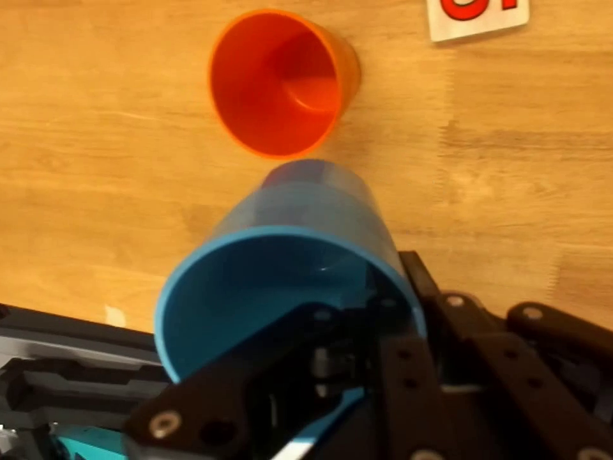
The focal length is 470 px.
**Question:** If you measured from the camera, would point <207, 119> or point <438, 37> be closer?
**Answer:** Point <438, 37>

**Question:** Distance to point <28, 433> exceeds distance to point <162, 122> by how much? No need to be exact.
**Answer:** 60 centimeters

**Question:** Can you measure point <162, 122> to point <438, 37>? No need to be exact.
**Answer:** 22 centimeters

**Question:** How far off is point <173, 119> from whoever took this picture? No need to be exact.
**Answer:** 38 centimeters

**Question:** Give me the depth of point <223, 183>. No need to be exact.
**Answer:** 38 centimeters

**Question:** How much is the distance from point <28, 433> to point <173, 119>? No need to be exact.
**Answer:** 92 centimeters

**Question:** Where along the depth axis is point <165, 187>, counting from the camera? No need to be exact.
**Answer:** 41 centimeters

